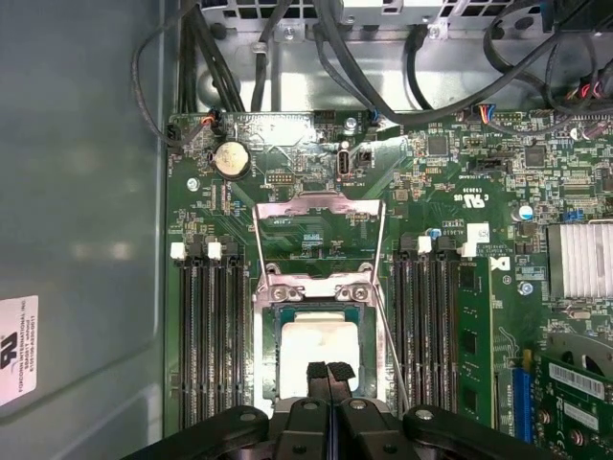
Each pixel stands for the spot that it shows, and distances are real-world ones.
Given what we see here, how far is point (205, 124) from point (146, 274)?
88 mm

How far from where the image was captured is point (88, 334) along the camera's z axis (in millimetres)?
150

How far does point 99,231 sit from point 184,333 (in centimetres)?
8.6

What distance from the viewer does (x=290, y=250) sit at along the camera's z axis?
0.734ft

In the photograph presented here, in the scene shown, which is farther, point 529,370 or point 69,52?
point 529,370

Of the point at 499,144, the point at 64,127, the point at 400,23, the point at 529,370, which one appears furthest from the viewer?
the point at 499,144

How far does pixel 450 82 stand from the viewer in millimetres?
243

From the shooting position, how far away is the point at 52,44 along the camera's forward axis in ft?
0.430

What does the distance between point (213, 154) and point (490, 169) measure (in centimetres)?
16.4

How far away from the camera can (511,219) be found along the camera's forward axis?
22.3cm

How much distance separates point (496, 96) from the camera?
0.788 feet

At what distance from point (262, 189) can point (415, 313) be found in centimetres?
11.4

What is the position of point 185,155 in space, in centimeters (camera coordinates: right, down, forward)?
(-7.2, -4.7, 22.8)

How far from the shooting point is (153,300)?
0.213 meters

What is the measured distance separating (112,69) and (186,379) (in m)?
0.167

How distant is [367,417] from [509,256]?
159 millimetres

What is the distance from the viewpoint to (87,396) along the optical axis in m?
0.149

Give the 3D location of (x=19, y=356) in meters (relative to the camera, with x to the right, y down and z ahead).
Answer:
(-0.087, 0.037, 0.115)

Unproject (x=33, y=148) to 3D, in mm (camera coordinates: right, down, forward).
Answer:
(-87, -28, 121)

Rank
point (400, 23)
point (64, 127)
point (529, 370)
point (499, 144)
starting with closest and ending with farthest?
point (64, 127) < point (400, 23) < point (529, 370) < point (499, 144)

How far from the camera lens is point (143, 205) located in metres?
0.203

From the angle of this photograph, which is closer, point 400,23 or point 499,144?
point 400,23
